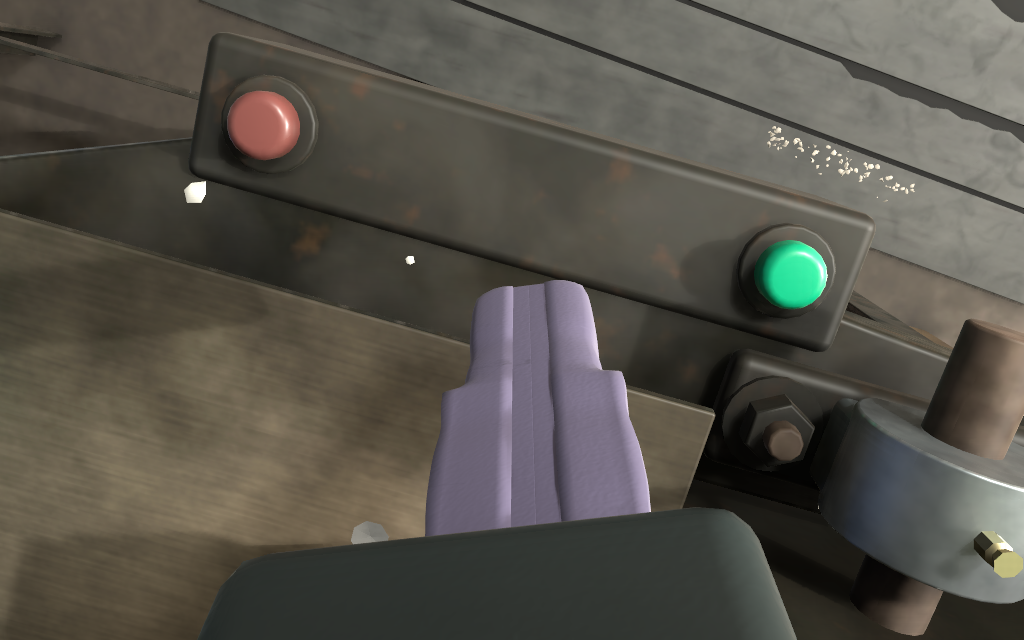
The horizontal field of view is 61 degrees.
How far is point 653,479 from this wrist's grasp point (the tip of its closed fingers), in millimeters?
67

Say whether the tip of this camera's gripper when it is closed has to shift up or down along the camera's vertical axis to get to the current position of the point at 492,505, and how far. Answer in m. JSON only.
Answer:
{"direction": "down", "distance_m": 0.021}

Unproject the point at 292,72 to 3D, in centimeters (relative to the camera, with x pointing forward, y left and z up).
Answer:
(22.2, 5.6, 6.3)

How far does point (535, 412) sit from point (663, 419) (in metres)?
0.10

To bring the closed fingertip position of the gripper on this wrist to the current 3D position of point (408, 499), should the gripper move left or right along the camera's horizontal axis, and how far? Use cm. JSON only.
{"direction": "left", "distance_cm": 3.1}

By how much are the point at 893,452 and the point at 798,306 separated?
1.69 inches

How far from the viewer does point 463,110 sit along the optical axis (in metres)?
0.22

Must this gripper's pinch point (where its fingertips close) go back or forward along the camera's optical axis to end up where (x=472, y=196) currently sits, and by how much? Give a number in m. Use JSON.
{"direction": "forward", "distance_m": 0.059}

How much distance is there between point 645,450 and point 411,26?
79.8 centimetres

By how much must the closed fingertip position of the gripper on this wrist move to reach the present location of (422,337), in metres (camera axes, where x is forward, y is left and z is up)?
(0.040, 0.026, -0.004)

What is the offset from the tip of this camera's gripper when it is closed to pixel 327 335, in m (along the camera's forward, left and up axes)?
(0.042, 0.049, -0.003)

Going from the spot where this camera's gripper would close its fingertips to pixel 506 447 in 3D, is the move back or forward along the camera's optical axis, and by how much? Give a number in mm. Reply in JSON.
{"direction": "back", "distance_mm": 54}

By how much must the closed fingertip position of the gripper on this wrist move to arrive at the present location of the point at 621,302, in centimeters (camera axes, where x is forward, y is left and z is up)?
(6.6, -2.5, 0.5)

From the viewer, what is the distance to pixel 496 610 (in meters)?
0.04

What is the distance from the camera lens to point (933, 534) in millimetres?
190

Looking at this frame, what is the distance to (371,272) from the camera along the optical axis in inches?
9.32

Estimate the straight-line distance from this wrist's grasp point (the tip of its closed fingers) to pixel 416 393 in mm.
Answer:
55

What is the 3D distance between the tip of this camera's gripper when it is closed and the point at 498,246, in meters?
0.07

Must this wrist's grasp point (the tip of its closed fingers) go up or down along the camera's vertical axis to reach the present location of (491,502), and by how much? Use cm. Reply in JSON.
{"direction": "down", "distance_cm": 2.1}

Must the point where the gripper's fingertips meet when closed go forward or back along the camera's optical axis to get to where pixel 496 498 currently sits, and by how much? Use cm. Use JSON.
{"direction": "back", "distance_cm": 6.4}
